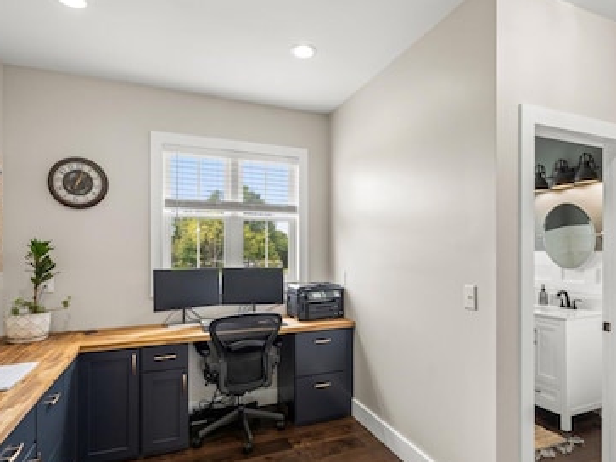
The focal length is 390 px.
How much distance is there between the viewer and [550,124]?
1.91 metres

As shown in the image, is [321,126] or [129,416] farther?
[321,126]

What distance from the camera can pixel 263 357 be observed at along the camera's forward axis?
2810mm

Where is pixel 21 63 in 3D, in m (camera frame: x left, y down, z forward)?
(2.01, -1.17, 2.91)

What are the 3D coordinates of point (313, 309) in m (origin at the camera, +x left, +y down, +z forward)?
(-0.06, 0.68, 3.21)

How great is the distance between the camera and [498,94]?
1.81m

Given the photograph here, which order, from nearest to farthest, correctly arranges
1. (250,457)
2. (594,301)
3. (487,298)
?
1. (487,298)
2. (250,457)
3. (594,301)

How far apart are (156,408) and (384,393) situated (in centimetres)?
159

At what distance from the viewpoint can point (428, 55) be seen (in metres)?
2.34

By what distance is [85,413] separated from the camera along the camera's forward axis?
8.20ft

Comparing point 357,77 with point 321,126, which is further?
point 321,126

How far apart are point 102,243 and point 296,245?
1.60m

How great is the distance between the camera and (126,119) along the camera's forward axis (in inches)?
126

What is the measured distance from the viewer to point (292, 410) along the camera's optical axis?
3007 millimetres

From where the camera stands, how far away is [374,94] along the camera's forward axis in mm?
2963

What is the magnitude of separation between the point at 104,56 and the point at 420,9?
2.09 m

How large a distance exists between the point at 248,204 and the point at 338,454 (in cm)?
215

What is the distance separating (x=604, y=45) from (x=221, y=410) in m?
3.71

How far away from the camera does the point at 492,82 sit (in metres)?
1.83

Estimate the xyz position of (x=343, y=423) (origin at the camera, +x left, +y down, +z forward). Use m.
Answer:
(-0.30, 1.56, 3.02)

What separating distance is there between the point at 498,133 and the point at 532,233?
1.72 ft

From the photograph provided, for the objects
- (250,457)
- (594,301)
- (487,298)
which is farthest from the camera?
(594,301)

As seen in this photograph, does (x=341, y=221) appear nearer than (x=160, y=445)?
No
